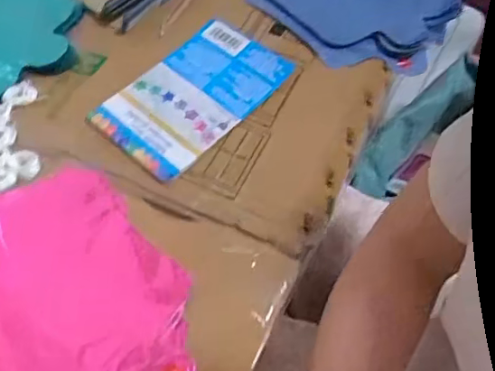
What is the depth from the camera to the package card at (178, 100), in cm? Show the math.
Edge pixels: (126, 153), (255, 40)
Actual size across the line of sight ~ 17.2 cm
Size in pixels = sqrt((255 - 126)**2 + (153 - 40)**2) = 171 px
Focal length ~ 580 px
Distance from the camera = focal length * actual size / size in pixels = 580 * 17.2 / 171 = 58.3 cm
